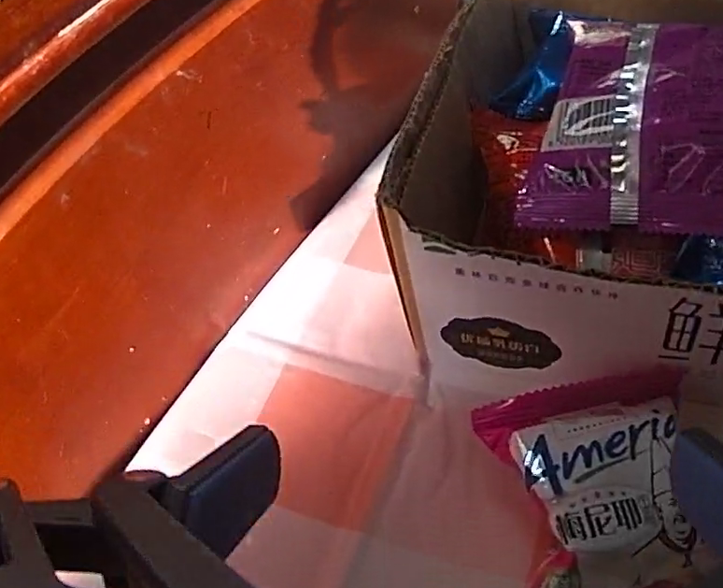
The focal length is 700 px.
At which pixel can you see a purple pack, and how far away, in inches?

(653, 140), 8.5 inches

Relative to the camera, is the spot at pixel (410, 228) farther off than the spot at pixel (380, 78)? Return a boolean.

false

